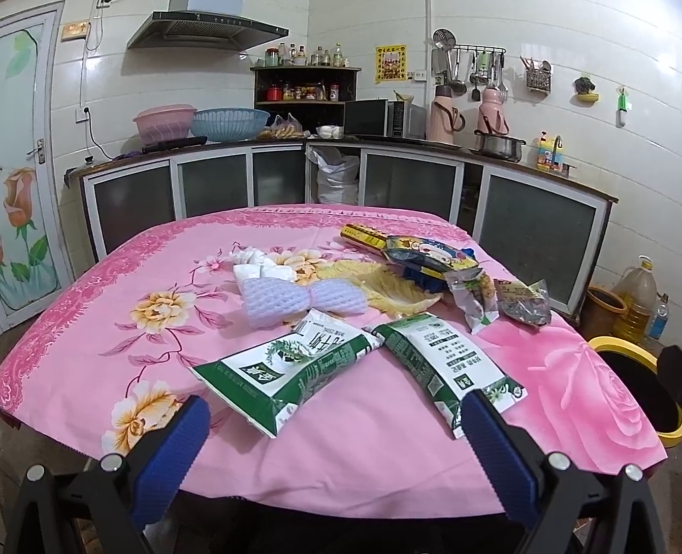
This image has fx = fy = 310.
(1) From this vantage point, how far off is the pink flowered cloth at column 82, row 350?
Solution: 0.259 meters
(2) Estimate the true distance between the pink flowered cloth at column 82, row 350 and the spot at column 421, row 233.
Solution: 0.691 meters
(3) Judging from the image, how far is the spot at column 303, row 468 from the spot at column 458, row 283?
Solution: 0.266 meters
(4) Looking at this photo, what's the depth of the spot at column 547, row 339?
Solution: 0.342 meters
(5) From the spot at column 282, row 127, how far is the spot at column 254, row 272?
Solution: 1.828 meters
